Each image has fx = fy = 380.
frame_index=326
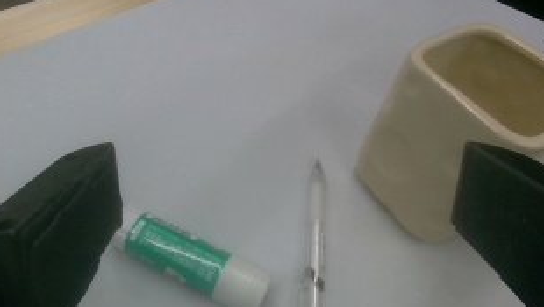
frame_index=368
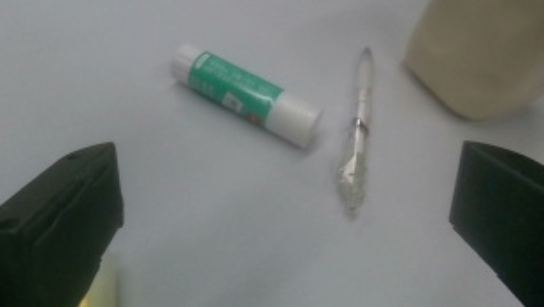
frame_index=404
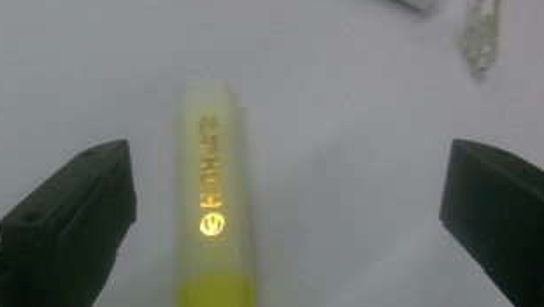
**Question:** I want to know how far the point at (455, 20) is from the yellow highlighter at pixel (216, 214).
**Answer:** 17 centimeters

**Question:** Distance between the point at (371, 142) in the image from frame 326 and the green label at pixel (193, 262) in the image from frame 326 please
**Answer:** 13 centimeters

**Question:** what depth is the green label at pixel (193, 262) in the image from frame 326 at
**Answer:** 20 centimeters

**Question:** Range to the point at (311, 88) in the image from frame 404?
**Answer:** 18 centimeters

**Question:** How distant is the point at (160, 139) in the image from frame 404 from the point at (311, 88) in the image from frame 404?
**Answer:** 7 centimeters

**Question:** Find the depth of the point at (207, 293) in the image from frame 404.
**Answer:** 12 centimeters

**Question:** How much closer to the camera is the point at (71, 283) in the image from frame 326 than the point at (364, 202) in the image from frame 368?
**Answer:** 14 centimeters

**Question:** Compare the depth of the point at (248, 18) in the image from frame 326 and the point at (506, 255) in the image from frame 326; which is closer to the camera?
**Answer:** the point at (506, 255) in the image from frame 326

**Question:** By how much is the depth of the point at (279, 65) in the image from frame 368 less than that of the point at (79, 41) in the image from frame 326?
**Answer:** 6 centimeters

